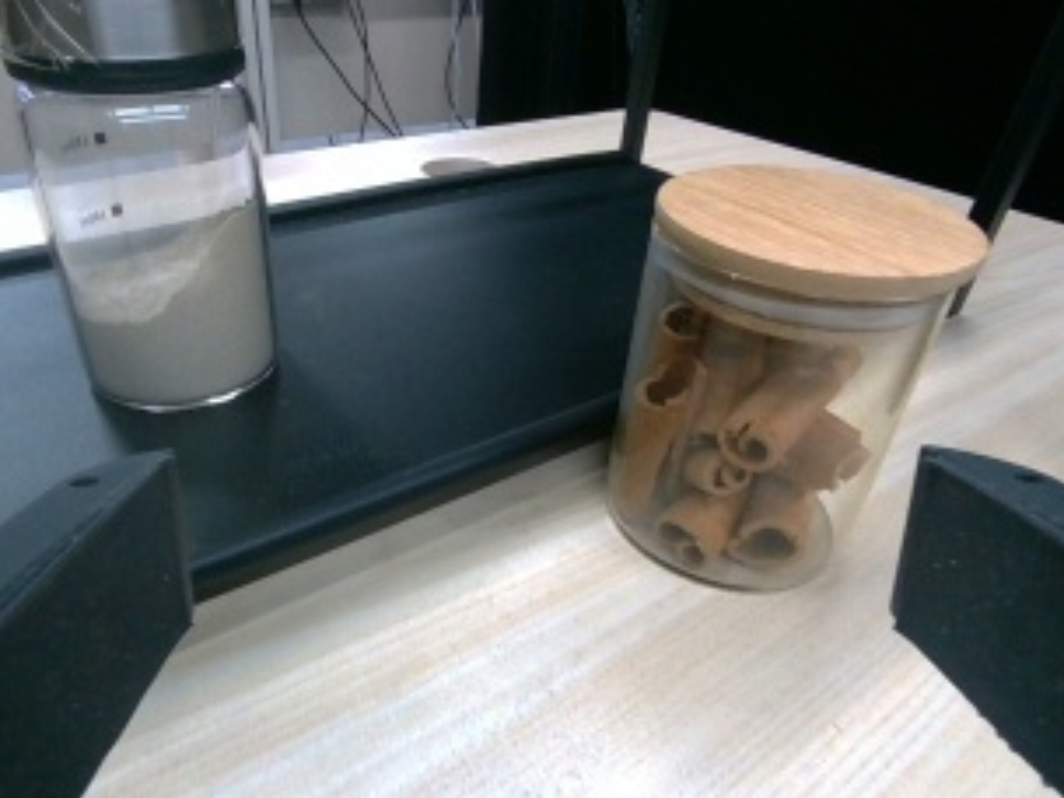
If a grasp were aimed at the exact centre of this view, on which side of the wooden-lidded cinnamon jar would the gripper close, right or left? left
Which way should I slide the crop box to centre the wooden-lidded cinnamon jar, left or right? right
